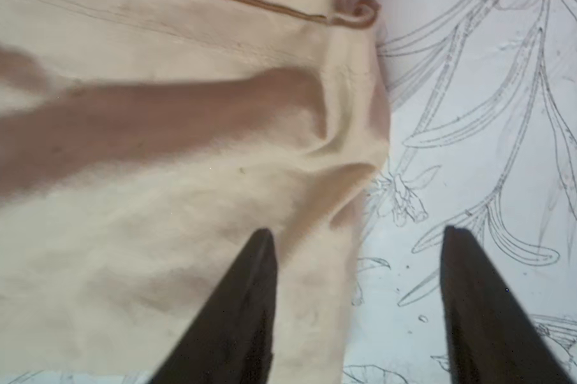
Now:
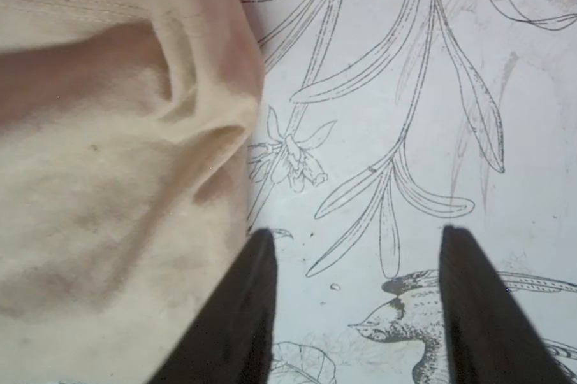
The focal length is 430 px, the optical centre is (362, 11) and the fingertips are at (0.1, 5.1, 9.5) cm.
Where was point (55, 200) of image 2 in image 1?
[203, 212]
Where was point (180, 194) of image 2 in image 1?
[319, 219]
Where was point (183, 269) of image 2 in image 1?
[310, 285]
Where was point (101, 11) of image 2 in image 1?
[262, 55]
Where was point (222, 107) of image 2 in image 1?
[362, 148]
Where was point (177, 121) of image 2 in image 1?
[321, 155]
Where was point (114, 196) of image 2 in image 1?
[253, 214]
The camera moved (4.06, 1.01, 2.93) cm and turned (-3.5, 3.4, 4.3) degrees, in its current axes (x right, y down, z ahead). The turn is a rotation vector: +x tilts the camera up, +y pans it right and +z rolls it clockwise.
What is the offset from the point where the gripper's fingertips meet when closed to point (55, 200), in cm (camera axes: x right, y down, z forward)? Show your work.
In image 1: (203, 212)
Lens distortion: small
Corrected for the turn = (203, 212) rotated by (3.5, -3.4, -4.3) degrees = (193, 197)
Shift in x = 193 - 55 = 138 px
Pixels from centre = 193 - 362 = -169 px
Depth = (focal length * move right - pixels from centre * move ahead) / shift = (430 * 4.06 - (-169) * 2.93) / 138 = (1745.8 - (-495.17)) / 138 = 2240.97 / 138 = 16.2 cm
Right of the camera ~ -11.6 cm
Down from the camera ~ 6.7 cm
From the fingertips = (right, down, depth) - fingertips = (-11.6, 6.7, 16.2) - (0.1, 5.1, 9.5) = (-11.7, 1.6, 6.7) cm
Between the fingers? no
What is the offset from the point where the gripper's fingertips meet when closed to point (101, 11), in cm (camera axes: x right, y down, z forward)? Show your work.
In image 1: (262, 55)
Lens distortion: small
Corrected for the turn = (262, 55) rotated by (3.5, -3.4, -4.3) degrees = (238, 37)
Shift in x = 238 - 101 = 137 px
Pixels from centre = 238 - 362 = -124 px
Depth = (focal length * move right - pixels from centre * move ahead) / shift = (430 * 4.06 - (-124) * 2.93) / 137 = (1745.8 - (-363.32)) / 137 = 2109.12 / 137 = 15.4 cm
Right of the camera = (x - centre x) * depth / focal length = (101 - 362) * 15.4 / 430 = -9.3 cm
Down from the camera = (y - centre y) * depth / focal length = (11 - 11) * 15.4 / 430 = 0.0 cm
From the fingertips = (right, down, depth) - fingertips = (-9.3, 0.0, 15.4) - (0.1, 5.1, 9.5) = (-9.4, -5.1, 5.9) cm
Between the fingers? no
